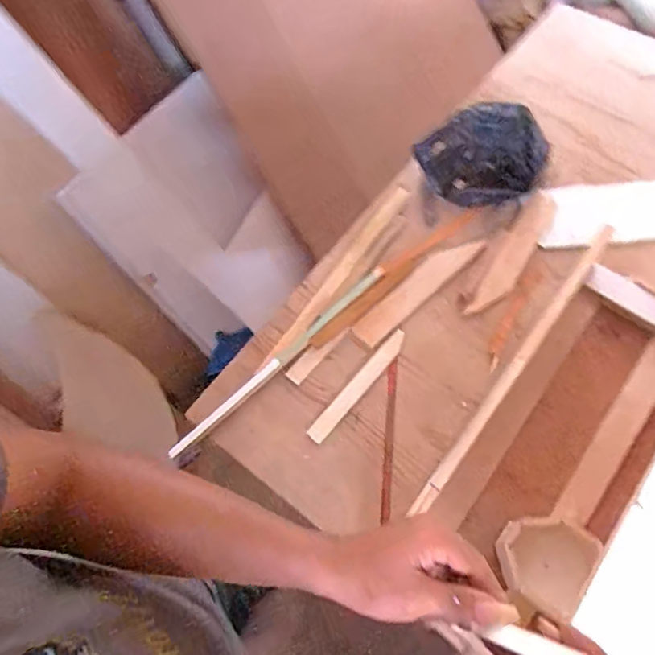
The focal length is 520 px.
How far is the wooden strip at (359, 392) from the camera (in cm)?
82.2
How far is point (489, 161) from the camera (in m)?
0.876
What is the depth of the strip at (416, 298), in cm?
88.3
